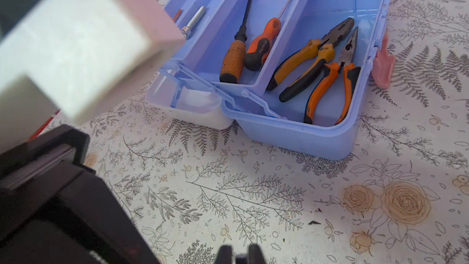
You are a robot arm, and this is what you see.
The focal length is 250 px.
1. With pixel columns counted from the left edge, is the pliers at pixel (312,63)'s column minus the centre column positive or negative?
positive
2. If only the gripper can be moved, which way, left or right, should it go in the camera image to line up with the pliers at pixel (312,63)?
right
